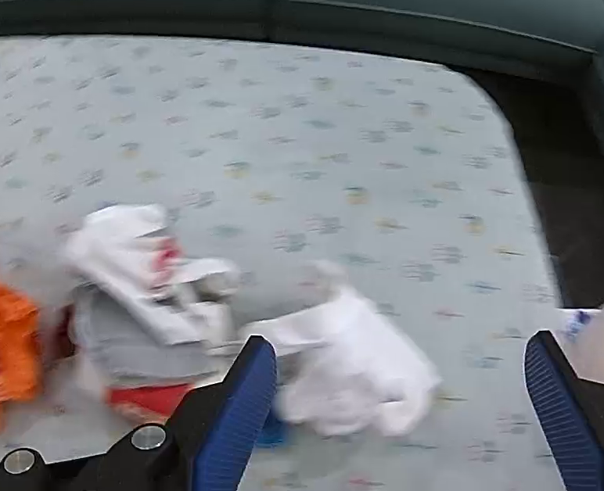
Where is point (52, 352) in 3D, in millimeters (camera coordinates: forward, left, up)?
(290, 171, -72)

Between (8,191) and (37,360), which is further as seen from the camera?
(8,191)

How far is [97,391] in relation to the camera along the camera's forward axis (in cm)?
24.0

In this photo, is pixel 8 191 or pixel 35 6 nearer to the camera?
pixel 8 191

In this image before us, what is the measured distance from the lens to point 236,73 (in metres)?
0.44

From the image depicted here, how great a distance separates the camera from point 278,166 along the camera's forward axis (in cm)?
38.8

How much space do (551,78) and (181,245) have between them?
92.6cm

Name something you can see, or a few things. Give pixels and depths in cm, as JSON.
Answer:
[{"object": "crumpled white paper", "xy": [350, 363], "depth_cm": 27.1}, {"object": "grey-white-red crumpled package", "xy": [146, 292], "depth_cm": 25.0}, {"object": "pale blue patterned cloth", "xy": [318, 144], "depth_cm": 40.5}]

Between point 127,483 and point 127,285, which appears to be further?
point 127,285

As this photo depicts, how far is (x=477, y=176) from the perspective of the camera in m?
0.40

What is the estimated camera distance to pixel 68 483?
0.08 metres

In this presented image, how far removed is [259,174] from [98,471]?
0.32 meters

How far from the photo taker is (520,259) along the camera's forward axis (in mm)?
359

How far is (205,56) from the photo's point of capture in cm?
45.5

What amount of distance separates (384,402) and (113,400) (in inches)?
5.85

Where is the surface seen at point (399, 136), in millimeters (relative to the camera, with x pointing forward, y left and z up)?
(418, -86, 98)

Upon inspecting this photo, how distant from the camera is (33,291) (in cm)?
31.1

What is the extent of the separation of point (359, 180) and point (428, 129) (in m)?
0.10
